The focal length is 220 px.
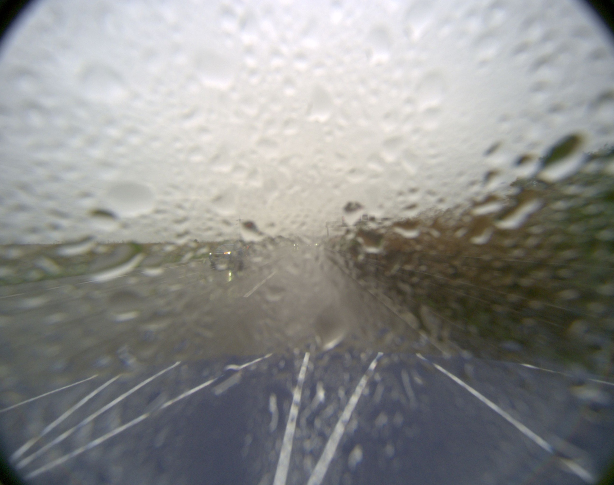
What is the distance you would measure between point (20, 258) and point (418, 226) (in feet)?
76.3

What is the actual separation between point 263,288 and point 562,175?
32863 millimetres

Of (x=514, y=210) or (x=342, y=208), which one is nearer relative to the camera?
(x=514, y=210)

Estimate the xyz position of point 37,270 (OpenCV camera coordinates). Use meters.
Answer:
(-17.00, 1.60, 13.53)

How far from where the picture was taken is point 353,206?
59.4m

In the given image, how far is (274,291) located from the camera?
24.9 ft

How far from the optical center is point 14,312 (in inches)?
229

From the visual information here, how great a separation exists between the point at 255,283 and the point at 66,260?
16.9m

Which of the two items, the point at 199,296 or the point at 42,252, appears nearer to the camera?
the point at 199,296

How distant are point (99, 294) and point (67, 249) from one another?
16.2m

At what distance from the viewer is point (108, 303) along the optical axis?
21.4 ft

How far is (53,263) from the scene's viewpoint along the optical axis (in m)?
14.7

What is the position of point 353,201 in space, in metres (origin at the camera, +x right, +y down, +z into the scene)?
(12.31, -11.82, 59.01)

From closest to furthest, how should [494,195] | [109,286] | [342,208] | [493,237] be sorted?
[493,237] < [494,195] < [109,286] < [342,208]

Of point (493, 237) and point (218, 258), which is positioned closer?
point (493, 237)

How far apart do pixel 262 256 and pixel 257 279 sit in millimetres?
17329

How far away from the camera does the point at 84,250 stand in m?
19.1

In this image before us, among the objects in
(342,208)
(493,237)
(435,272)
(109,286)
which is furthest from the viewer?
(342,208)

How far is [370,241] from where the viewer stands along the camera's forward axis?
1196 centimetres

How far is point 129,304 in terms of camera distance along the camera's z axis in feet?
20.7

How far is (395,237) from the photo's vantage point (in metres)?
7.84

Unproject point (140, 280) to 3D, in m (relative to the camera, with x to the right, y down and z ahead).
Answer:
(-8.34, 1.79, 10.72)

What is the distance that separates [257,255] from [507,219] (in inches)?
833
